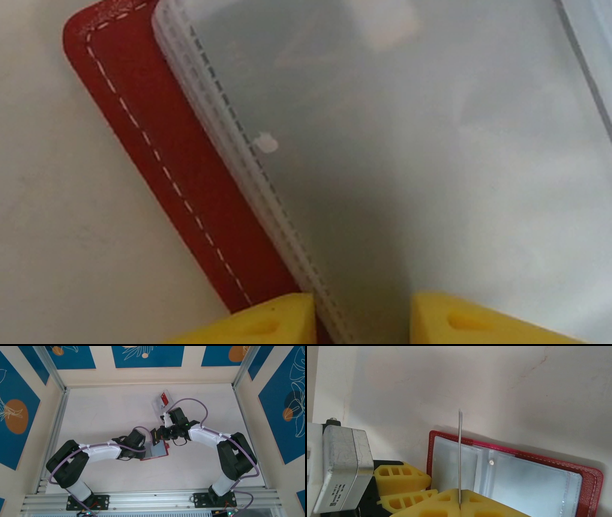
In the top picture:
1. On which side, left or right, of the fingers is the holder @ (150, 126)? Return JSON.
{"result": "left"}
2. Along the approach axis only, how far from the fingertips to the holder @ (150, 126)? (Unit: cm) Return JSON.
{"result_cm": 1.1}
